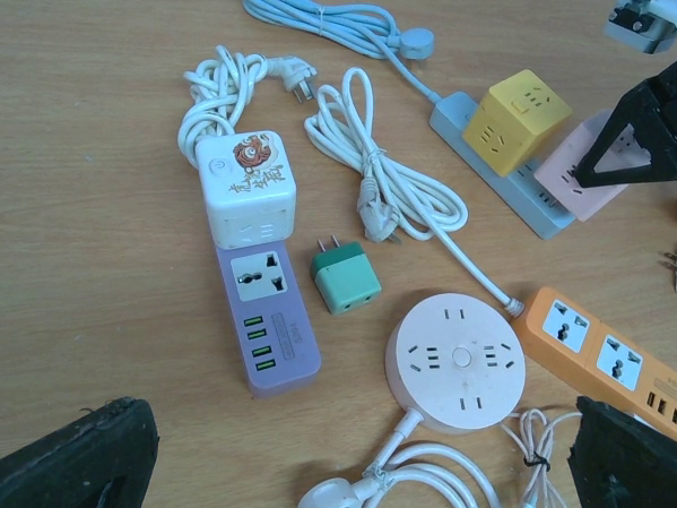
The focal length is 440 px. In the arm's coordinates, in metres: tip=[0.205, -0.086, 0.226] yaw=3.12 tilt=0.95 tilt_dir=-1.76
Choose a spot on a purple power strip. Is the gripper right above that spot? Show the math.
Purple power strip: at (279, 351)
Spot straight below the gripper: (284, 473)
Error right in the image ≈ -0.012 m
Error up in the image ≈ 0.072 m
Image right, in the arm's axes = (cos(yaw), sin(yaw)) = (cos(3.12), sin(3.12)) = (-1.000, 0.022)
Image up, in the arm's axes = (-sin(yaw), cos(yaw)) = (-0.022, -1.000)
Move = error right × image right + error up × image up = -0.012 × (-1.000, 0.022) + 0.072 × (-0.022, -1.000) = (0.010, -0.072) m
Goal = tip + move = (0.205, -0.086) + (0.010, -0.072) = (0.215, -0.158) m
Distance to move = √(0.010² + (-0.072)²) = 0.073 m
Lined up (within 0.02 m)? 0.073 ≥ 0.02, so no
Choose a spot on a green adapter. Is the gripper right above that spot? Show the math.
Green adapter: at (343, 272)
Spot straight below the gripper: (284, 473)
Error right in the image ≈ 0.030 m
Error up in the image ≈ 0.138 m
Image right, in the arm's axes = (cos(yaw), sin(yaw)) = (cos(3.12), sin(3.12)) = (-1.000, 0.022)
Image up, in the arm's axes = (-sin(yaw), cos(yaw)) = (-0.022, -1.000)
Move = error right × image right + error up × image up = 0.030 × (-1.000, 0.022) + 0.138 × (-0.022, -1.000) = (-0.033, -0.137) m
Goal = tip + move = (0.205, -0.086) + (-0.033, -0.137) = (0.172, -0.223) m
Distance to move = √((-0.033)² + (-0.137)²) = 0.141 m
Lined up (within 0.02 m)? 0.141 ≥ 0.02, so no
